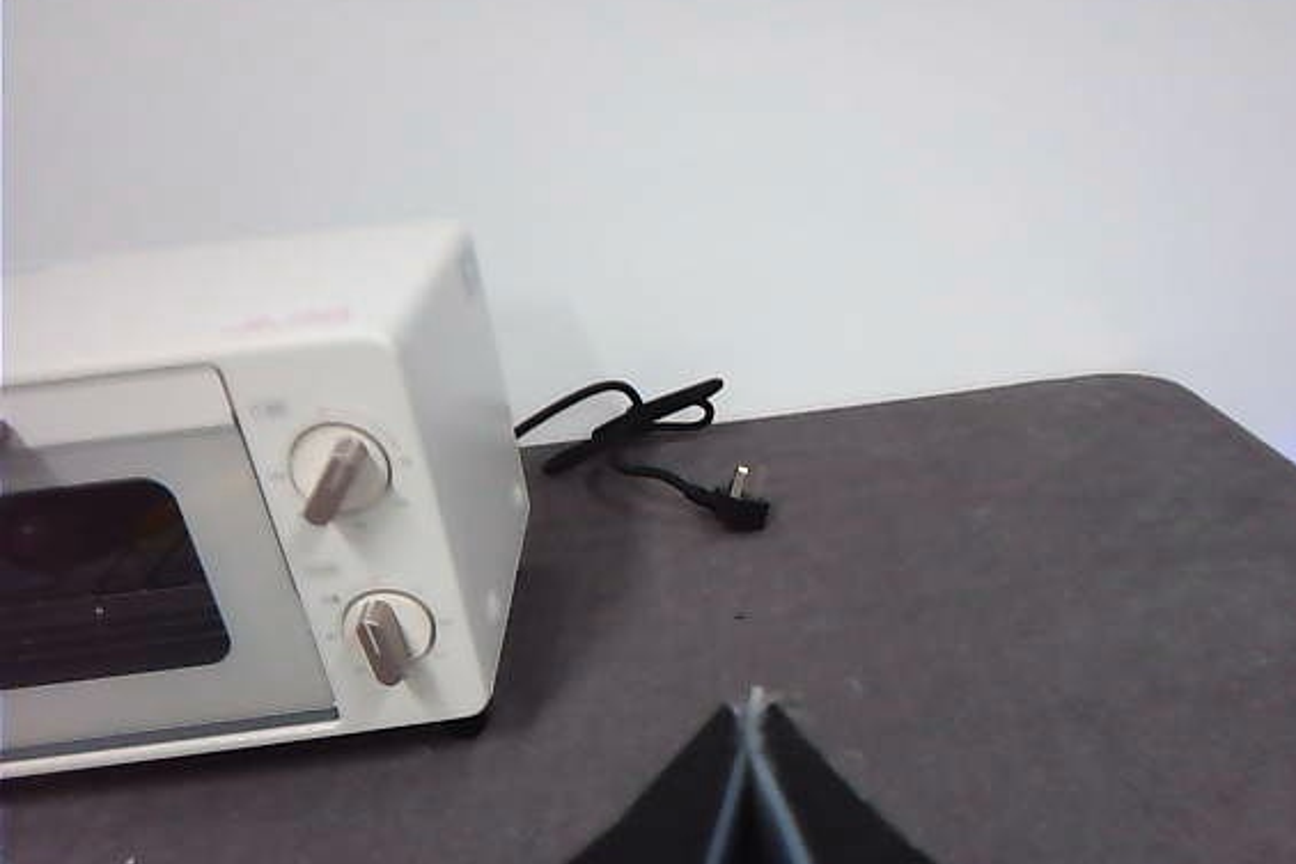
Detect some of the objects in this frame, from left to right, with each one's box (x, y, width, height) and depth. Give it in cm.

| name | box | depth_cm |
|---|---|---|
| white toaster oven | [0, 225, 528, 552] | 40.1 |
| black power cord | [514, 378, 257, 154] | 64.4 |

